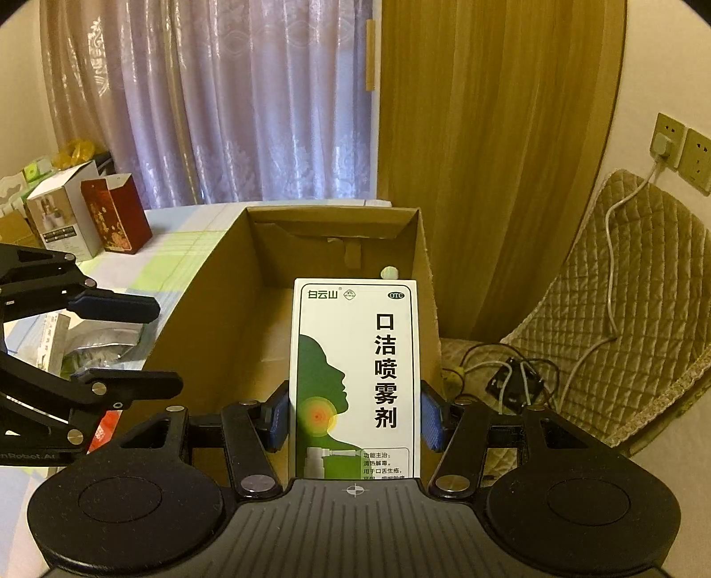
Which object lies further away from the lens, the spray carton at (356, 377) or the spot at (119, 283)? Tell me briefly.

The spot at (119, 283) is the farther one.

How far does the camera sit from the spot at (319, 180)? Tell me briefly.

Somewhere near 1.413 metres.

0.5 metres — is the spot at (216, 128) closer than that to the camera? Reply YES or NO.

NO.

